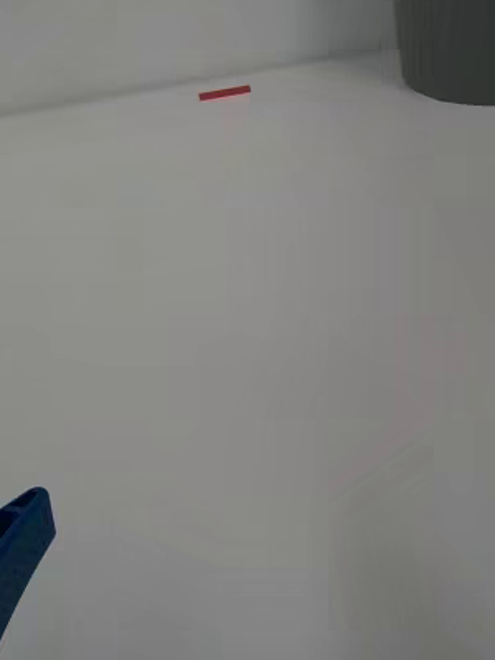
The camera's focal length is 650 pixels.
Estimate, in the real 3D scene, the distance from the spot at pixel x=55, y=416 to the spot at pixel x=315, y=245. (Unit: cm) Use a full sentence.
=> The actual distance between the spot at pixel x=55, y=416 and the spot at pixel x=315, y=245 is close to 16.1 centimetres.
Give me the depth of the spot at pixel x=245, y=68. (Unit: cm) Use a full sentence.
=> From the viewpoint of this photo, the spot at pixel x=245, y=68 is 59.5 centimetres away.
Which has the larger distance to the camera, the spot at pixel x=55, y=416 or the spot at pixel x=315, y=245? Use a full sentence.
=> Of the spot at pixel x=55, y=416 and the spot at pixel x=315, y=245, the one with the larger depth is the spot at pixel x=315, y=245.
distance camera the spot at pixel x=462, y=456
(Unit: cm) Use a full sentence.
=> The spot at pixel x=462, y=456 lies at roughly 22.9 centimetres from the camera.
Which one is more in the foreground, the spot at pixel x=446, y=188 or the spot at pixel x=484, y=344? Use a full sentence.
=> Between the spot at pixel x=446, y=188 and the spot at pixel x=484, y=344, the lens is nearest to the spot at pixel x=484, y=344.
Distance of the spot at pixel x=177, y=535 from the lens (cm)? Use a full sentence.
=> Measured from the camera, the spot at pixel x=177, y=535 is 22.5 centimetres away.
